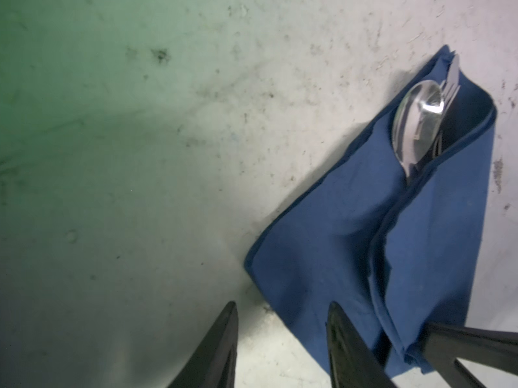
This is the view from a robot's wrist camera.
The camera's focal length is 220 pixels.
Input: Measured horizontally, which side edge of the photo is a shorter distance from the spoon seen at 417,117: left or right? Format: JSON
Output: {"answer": "right"}
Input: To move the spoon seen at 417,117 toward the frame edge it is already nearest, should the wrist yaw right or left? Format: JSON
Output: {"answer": "left"}
